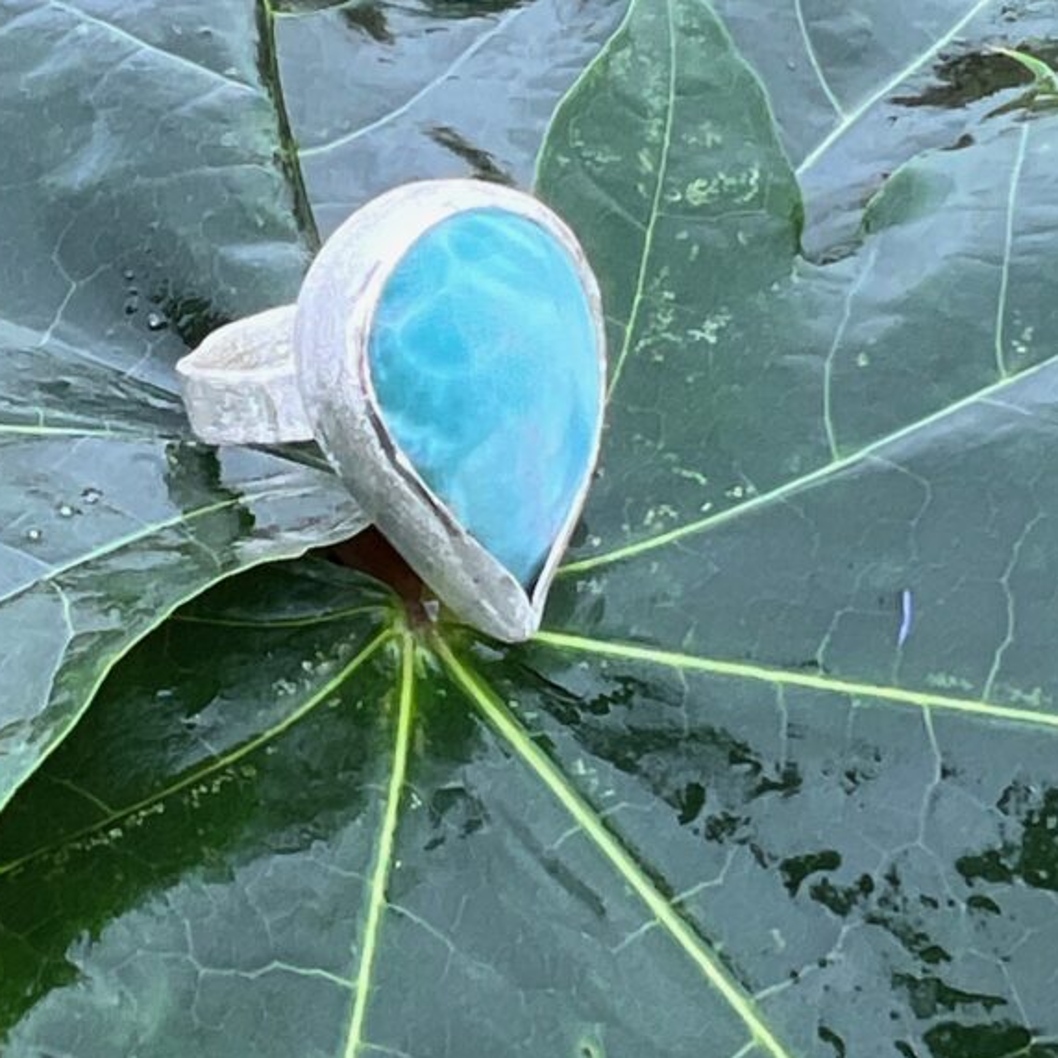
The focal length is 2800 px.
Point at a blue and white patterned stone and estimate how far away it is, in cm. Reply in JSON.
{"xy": [491, 378], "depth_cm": 15.1}
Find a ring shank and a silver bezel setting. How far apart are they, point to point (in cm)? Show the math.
Ring shank: pixel (246, 383), depth: about 16.2 cm
Silver bezel setting: pixel (359, 409), depth: about 14.8 cm
Offset across the image: about 0.7 cm
Depth offset = 16.2 - 14.8 = 1.4 cm
Distance = sqrt(offset across the image^2 + depth offset^2) = sqrt(0.7^2 + 1.4^2) = 1.6 cm
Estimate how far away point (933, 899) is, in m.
0.16
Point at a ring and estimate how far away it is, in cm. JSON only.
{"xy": [435, 387], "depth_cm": 14.9}
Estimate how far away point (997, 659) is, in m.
0.16
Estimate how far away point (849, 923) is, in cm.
16.2
